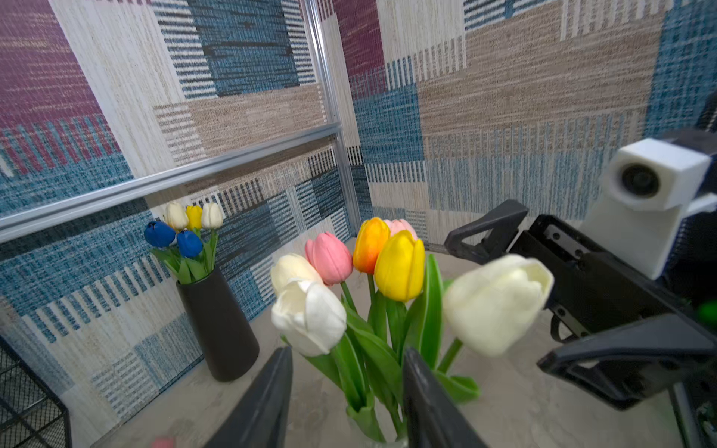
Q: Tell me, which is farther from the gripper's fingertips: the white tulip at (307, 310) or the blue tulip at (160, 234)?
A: blue tulip
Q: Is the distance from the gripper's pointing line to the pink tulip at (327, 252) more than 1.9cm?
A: yes
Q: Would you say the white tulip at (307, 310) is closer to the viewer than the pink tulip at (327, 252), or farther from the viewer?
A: closer
